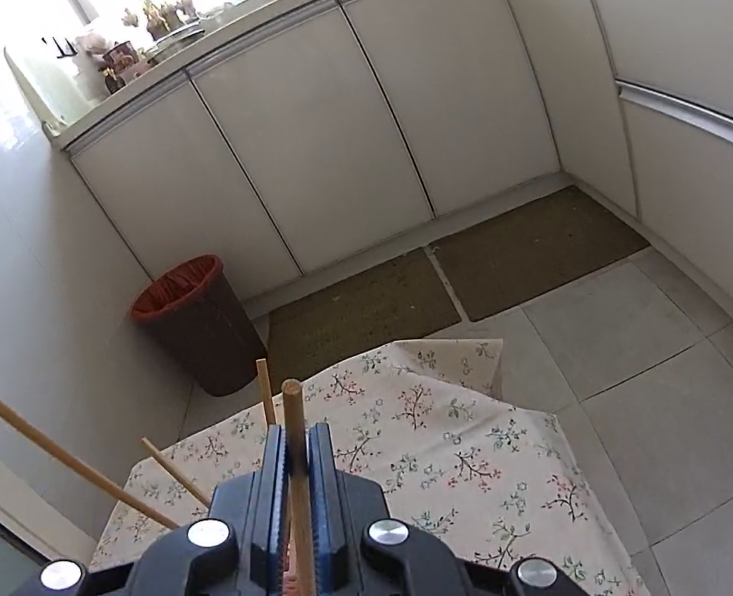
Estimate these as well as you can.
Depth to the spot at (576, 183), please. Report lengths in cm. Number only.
128.4
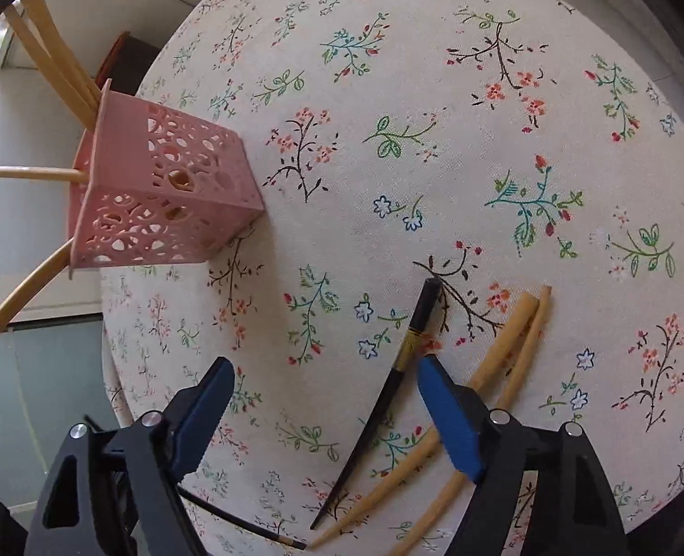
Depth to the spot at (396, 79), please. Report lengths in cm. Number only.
11.6
